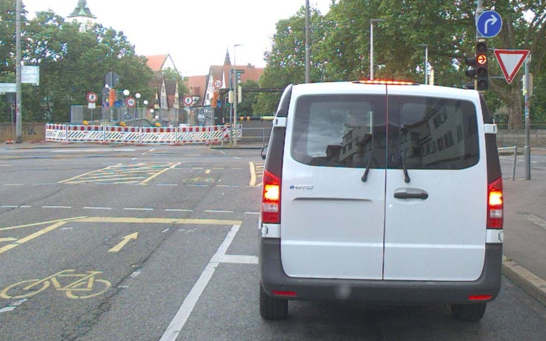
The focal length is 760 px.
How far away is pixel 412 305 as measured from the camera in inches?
216

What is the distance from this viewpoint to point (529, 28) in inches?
1874

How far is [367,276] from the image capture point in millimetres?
5453

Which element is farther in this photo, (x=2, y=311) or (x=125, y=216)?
(x=125, y=216)

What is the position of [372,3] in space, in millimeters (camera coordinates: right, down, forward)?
(5711, -9276, 43351)

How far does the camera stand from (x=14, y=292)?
24.0 ft

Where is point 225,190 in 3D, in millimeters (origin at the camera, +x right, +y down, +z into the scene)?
(-1058, 416, 17119)

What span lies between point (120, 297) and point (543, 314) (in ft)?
12.5

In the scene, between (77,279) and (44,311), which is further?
(77,279)

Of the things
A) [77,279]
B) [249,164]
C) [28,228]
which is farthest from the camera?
[249,164]

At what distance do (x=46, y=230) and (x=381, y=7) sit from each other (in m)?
33.7

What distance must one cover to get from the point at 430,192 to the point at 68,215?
847 cm

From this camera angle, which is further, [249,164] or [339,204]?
[249,164]

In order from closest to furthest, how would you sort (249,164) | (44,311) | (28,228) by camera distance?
(44,311), (28,228), (249,164)

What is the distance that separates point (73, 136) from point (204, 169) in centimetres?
2494

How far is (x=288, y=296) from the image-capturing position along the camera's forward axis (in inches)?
209

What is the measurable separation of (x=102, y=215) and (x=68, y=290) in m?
5.37

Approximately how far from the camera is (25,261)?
8860mm

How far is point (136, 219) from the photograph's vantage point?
12.3 metres

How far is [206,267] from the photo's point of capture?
847 centimetres

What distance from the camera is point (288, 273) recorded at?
17.7 ft

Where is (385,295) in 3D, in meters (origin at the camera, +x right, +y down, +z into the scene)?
(0.79, 0.84, 5.35)

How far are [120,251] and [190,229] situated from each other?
1882 millimetres
